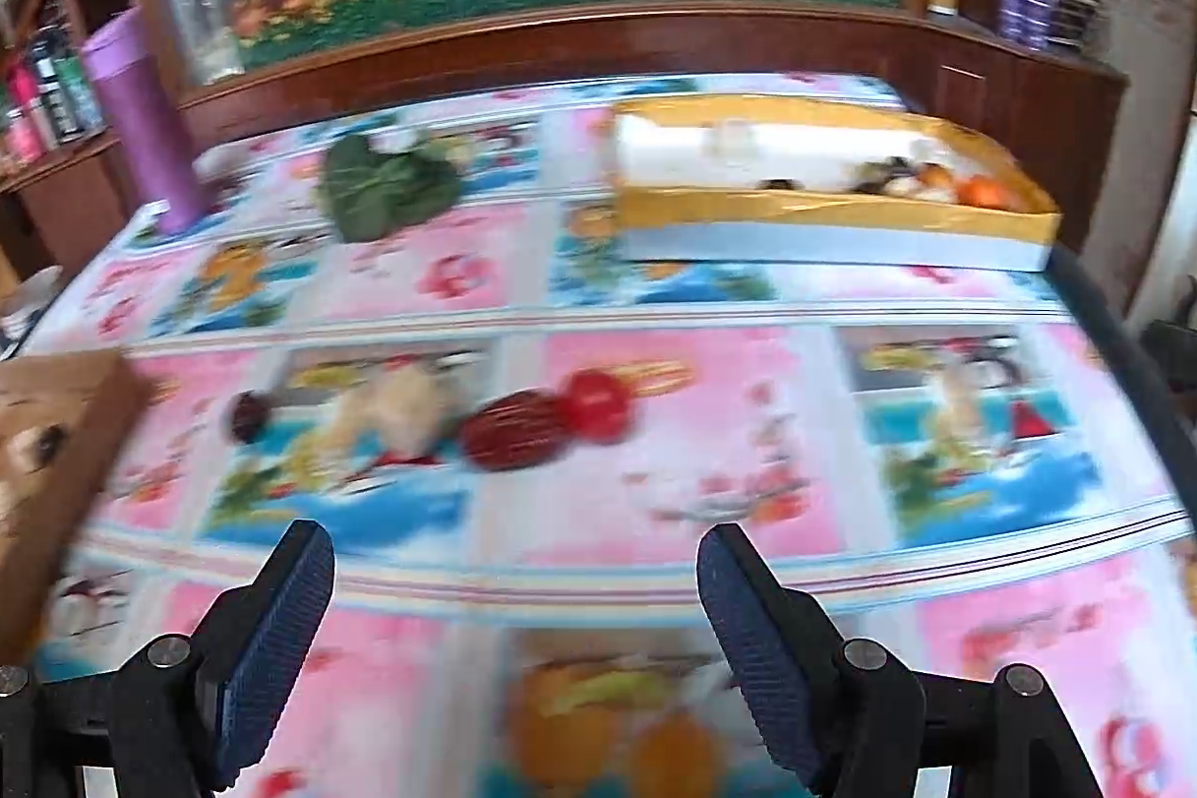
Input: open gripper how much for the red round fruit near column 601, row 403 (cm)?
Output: about 3.0cm
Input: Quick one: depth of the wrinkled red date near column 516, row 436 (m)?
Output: about 0.234m
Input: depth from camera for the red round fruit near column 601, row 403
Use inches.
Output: about 9.2in
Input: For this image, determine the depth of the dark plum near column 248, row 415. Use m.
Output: about 0.276m
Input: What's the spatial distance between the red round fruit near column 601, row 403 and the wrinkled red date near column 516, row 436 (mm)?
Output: about 35mm
